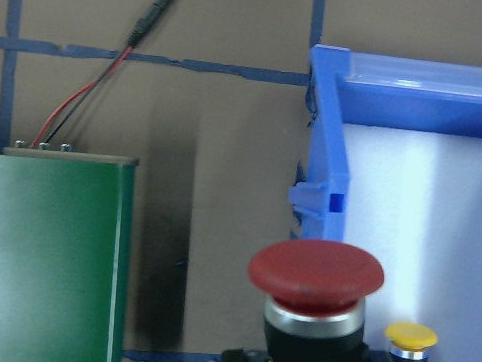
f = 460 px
To drag a cursor across this photo from the yellow-capped button located at (413, 337) to the red button located at (315, 277), which way would you move the mouse, right or left? Answer in JSON.
Answer:
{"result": "left"}
If the red button located at (315, 277) were knocked straight sideways toward the closer of the photo's left and right edges, which edge would it head for, left or right? Answer in JSON.
Answer:
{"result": "right"}
Suppose a leash fixed at the camera lets a toy go as far as the red button located at (315, 277) at most. Could the toy get to the yellow-capped button located at (413, 337)? Answer in JSON.
Answer:
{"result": "no"}
